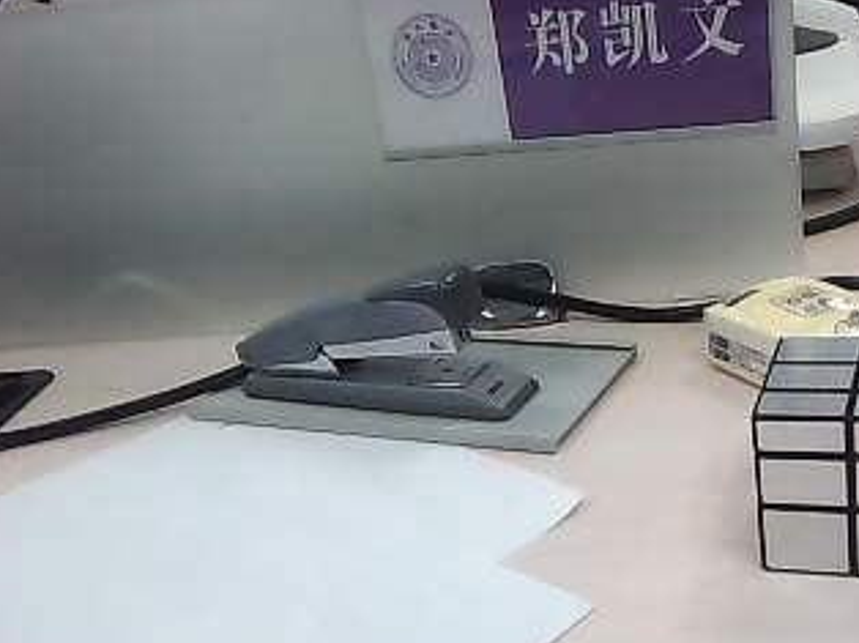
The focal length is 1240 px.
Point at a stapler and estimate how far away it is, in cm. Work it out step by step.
Position in the image: (376, 348)
Opposite edges: (385, 409), (395, 281)
Size in pixels = sqrt((395 - 385)**2 + (409 - 281)**2) = 128 px
Physical size ~ 5.5 cm
Distance = focal length * physical size / size in pixels = 1240 * 5.5 / 128 = 53.3 cm
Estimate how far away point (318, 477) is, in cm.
49.3
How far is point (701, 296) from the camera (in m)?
0.602
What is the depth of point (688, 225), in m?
0.585
